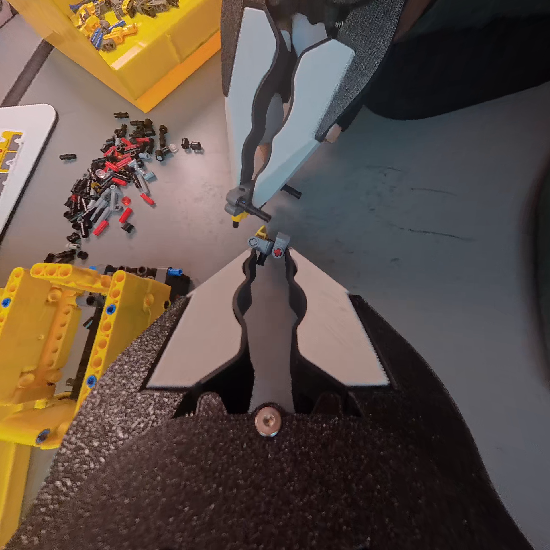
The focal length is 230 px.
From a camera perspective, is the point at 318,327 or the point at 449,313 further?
the point at 449,313

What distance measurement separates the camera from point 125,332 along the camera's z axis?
0.385ft

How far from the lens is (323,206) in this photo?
0.635 ft

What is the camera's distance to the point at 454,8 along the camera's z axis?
0.578ft

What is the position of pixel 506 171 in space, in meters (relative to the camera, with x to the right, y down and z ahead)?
(0.179, -0.080, 0.178)

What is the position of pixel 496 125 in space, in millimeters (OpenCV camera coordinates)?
(183, -124, 191)

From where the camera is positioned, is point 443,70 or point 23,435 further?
point 443,70

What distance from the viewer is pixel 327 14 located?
0.11 m

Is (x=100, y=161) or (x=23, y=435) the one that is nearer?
(x=23, y=435)

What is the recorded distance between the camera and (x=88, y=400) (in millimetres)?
60

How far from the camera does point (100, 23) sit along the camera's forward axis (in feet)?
1.01

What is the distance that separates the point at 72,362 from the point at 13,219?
0.589 ft

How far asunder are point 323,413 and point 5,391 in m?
0.17

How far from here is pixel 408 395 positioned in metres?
0.06

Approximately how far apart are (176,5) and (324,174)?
0.33 metres

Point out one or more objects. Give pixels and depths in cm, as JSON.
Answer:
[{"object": "yellow parts bin", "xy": [134, 59], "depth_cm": 20.6}]

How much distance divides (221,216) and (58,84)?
0.32 meters

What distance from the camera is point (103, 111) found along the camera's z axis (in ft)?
0.89
